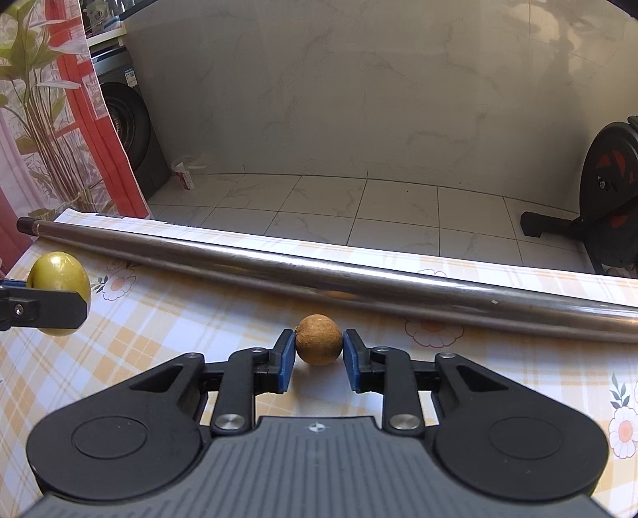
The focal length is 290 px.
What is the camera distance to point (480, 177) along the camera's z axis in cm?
103.2

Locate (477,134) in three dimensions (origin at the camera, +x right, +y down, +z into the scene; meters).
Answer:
(0.596, -0.480, 0.916)

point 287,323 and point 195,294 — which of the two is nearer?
point 287,323

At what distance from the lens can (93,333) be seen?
0.194 m

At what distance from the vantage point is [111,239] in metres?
0.249

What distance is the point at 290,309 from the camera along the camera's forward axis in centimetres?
19.5

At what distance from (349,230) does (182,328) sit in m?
0.854

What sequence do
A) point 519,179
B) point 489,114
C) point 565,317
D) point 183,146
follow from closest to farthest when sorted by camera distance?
point 565,317, point 489,114, point 519,179, point 183,146

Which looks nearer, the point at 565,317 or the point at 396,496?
the point at 396,496

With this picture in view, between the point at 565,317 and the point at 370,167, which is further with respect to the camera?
the point at 370,167

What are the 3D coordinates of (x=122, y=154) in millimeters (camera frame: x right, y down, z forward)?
(-584, -328, 712)

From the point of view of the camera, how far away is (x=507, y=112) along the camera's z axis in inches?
31.85

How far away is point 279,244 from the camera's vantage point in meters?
0.259

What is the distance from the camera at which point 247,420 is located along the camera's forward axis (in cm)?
5.8

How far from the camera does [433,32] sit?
70.7cm

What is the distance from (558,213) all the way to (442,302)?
125.6 cm

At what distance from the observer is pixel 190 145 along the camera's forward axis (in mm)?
1337

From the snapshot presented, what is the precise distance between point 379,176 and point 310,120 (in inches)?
14.45

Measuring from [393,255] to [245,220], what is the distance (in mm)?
961

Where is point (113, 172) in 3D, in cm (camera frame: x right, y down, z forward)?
(-60.1, -27.0, 70.3)

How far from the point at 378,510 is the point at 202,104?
1.459 m

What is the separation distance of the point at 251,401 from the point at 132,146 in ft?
4.828

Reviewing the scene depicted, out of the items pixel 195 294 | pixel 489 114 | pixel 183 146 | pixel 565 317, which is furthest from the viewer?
pixel 183 146
